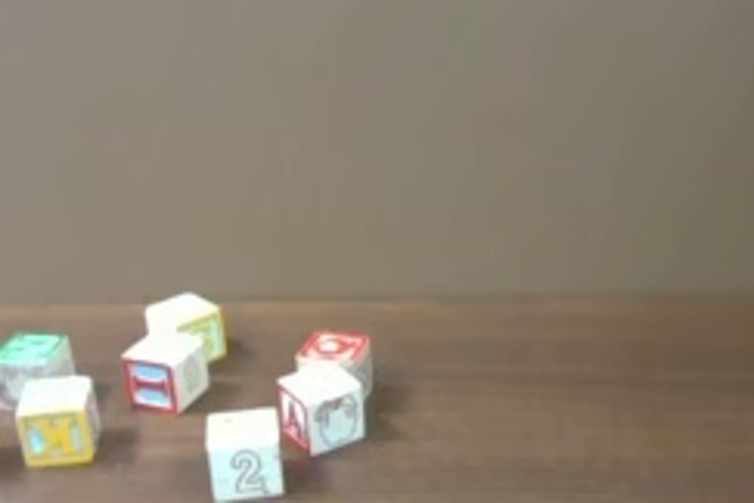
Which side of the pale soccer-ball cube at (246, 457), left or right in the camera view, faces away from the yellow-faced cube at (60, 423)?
right
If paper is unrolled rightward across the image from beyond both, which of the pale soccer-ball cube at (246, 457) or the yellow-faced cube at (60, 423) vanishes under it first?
the yellow-faced cube
